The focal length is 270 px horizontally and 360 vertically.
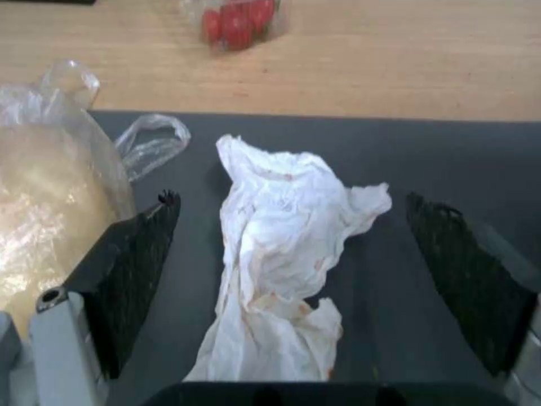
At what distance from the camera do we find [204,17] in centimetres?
25.9

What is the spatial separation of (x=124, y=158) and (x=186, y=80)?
8.0 cm

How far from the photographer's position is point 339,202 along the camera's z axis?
0.519 feet

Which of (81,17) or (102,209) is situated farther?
(81,17)

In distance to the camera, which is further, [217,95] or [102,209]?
[217,95]

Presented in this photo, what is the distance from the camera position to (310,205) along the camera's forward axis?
15.3 cm

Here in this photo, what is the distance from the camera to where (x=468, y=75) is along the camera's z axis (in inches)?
9.96

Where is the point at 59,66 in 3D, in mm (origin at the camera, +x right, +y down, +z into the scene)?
(-186, -88, 240)

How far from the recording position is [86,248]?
0.387 feet

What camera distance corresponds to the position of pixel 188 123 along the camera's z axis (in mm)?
205

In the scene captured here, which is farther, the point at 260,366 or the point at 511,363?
the point at 260,366

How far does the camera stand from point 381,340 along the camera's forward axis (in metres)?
0.130

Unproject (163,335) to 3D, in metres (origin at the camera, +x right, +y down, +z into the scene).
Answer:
(-0.051, 0.048, 0.129)

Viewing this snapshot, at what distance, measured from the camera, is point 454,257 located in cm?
9.3

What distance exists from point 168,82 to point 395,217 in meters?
0.196

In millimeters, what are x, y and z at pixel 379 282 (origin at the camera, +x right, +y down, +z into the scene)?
(58, 33, 145)

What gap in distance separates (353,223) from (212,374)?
92mm

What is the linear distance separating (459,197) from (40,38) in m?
0.373

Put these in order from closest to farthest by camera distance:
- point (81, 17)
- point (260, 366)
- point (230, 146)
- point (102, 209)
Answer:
point (260, 366) < point (102, 209) < point (230, 146) < point (81, 17)

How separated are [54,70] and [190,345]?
230mm

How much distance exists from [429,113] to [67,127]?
0.808 feet

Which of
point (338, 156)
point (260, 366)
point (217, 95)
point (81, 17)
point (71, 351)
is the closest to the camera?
point (71, 351)

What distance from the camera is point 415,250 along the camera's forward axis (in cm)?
15.5
